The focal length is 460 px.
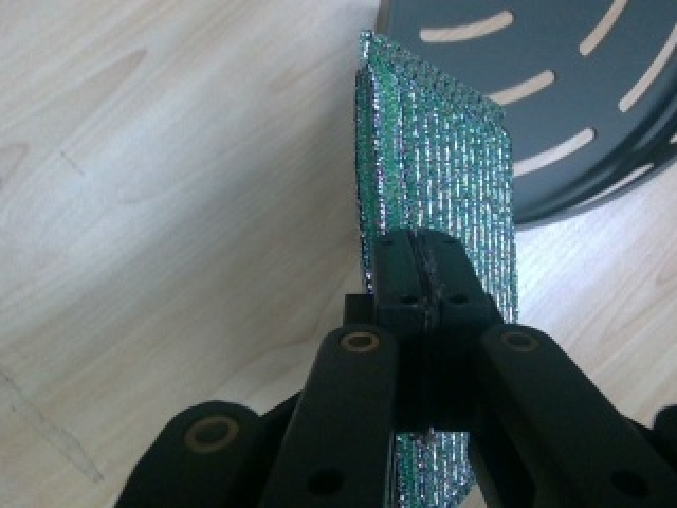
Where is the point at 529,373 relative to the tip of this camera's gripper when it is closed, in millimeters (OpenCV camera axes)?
(10, 10, -48)

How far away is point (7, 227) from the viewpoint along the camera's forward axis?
0.228 metres

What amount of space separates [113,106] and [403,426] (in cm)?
21.9

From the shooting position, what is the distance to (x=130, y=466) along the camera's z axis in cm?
23.1

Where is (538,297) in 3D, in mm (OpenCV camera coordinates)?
(112, 24, 249)

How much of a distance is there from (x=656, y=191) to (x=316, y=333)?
214 mm

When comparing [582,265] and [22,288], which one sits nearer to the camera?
[22,288]

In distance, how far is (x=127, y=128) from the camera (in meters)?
0.233

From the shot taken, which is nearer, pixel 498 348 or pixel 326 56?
pixel 498 348

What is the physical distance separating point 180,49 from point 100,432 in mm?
193

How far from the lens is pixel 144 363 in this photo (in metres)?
0.232

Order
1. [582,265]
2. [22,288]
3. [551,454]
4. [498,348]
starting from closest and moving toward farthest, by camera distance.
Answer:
[551,454], [498,348], [22,288], [582,265]

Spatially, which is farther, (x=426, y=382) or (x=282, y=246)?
(x=282, y=246)

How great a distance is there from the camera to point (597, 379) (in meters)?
0.252

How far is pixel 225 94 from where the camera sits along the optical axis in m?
0.237

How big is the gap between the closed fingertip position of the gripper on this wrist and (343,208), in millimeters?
133

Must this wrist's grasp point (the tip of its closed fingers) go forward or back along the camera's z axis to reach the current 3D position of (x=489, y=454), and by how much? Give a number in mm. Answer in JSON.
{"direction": "back", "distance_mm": 40}

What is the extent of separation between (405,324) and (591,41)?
257mm

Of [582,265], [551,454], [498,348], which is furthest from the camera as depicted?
[582,265]

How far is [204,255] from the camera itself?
0.235 metres

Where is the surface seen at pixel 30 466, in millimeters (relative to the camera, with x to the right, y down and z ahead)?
(-146, 101, 228)

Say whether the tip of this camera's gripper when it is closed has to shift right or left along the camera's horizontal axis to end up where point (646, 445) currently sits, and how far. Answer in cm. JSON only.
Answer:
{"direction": "right", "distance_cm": 1.8}

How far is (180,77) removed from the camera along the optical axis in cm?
23.6

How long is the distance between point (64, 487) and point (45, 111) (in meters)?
0.182

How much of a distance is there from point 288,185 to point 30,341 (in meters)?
0.144

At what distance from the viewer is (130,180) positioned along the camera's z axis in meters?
0.233

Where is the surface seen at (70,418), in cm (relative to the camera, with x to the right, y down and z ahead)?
(-12.8, 7.9, 22.9)
